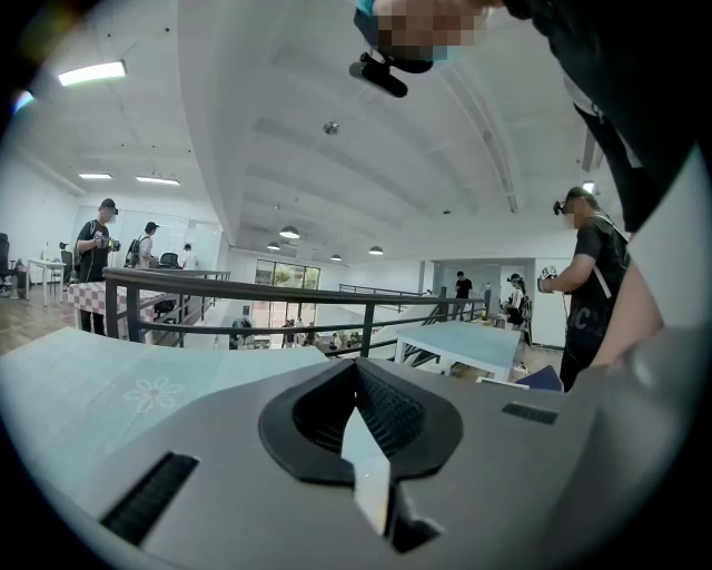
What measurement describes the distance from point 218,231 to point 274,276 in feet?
8.82

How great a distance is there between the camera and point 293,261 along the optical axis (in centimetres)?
627.9

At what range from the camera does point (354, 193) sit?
4344mm

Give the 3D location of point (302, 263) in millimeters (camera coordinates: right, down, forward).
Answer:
(-2008, -616, 6407)

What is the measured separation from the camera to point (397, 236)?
241.75 inches

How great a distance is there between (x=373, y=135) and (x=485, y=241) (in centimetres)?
401.9

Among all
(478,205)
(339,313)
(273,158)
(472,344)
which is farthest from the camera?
(339,313)

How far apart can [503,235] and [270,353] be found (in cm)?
554.6

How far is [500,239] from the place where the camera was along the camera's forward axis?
3.66m

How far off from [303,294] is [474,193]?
4.73m

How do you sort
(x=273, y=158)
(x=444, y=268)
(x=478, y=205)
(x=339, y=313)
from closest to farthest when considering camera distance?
(x=273, y=158) < (x=478, y=205) < (x=444, y=268) < (x=339, y=313)

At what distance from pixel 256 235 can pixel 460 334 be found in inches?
272.26

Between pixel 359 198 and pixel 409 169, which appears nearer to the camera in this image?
pixel 409 169

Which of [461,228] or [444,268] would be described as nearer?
[461,228]

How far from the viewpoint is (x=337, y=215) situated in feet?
18.54

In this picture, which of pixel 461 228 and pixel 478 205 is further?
pixel 461 228

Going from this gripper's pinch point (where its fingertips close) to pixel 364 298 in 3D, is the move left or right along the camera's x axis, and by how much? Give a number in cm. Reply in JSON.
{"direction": "right", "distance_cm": 7.0}

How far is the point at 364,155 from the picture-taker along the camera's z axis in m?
2.93

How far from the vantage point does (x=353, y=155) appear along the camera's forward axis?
295.2cm

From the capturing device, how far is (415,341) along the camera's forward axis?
1077mm

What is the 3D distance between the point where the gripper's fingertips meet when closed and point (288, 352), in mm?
658

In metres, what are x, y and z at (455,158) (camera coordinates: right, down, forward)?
(1.978, -2.327, 2.524)

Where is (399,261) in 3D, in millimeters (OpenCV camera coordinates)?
(1718, -658, 5998)

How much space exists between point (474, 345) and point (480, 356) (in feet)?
0.72

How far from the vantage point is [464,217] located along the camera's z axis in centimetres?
445.0

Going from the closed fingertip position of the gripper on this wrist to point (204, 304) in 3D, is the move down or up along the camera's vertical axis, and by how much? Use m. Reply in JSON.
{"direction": "down", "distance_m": 0.409}

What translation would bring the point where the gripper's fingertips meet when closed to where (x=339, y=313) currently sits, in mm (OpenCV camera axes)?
(-546, 1344, 6567)
